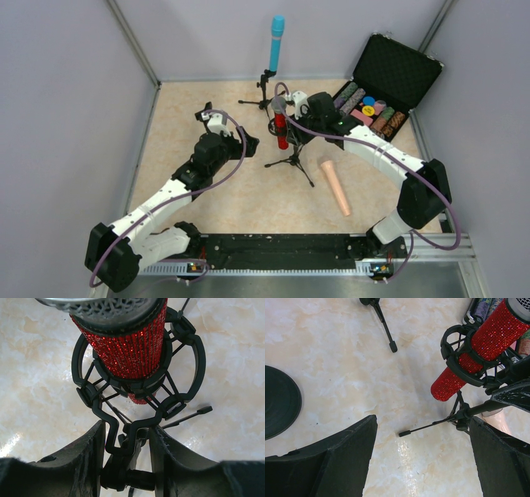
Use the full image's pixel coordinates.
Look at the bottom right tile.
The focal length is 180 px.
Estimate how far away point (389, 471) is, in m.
0.30
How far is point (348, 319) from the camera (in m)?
0.35
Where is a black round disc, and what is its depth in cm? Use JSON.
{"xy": [267, 401], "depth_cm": 24.2}
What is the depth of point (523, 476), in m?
0.07
